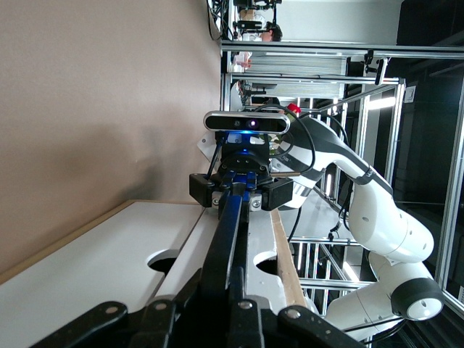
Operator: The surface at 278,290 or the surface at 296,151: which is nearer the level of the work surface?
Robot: The surface at 278,290 is lower.
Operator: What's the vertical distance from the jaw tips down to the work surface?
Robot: The tips are 15.8 cm up.
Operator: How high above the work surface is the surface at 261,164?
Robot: It's 18.8 cm up.
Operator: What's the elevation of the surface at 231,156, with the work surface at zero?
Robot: It's 15.0 cm up.
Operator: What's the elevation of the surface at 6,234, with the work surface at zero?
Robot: It's 0.0 cm up.
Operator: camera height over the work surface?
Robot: It's 17.5 cm up.
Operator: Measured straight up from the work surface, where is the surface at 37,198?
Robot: Its height is 0.0 cm.
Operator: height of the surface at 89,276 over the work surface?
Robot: It's 6.3 cm up.
